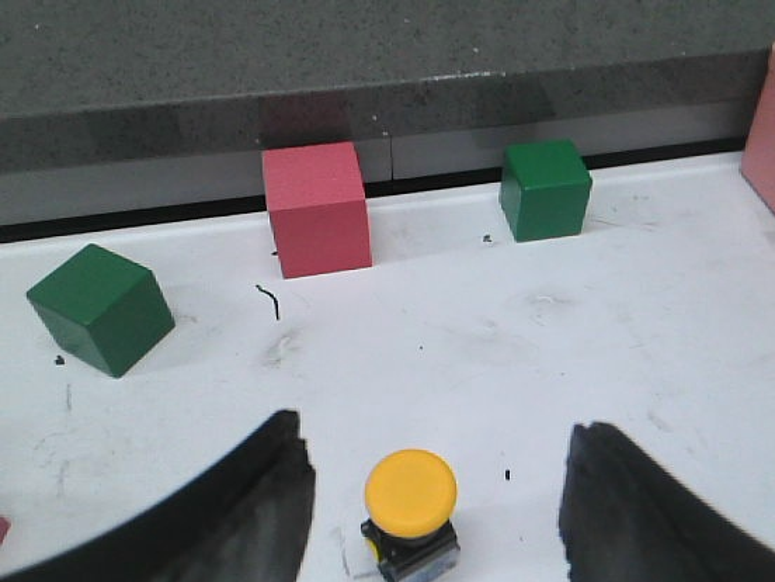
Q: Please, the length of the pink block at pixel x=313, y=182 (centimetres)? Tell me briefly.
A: 8.1 centimeters, roughly.
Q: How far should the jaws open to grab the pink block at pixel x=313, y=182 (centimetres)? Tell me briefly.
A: About 5.7 centimeters, judging by the image.
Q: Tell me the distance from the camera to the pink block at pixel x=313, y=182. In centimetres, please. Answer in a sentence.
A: That's 42.7 centimeters.
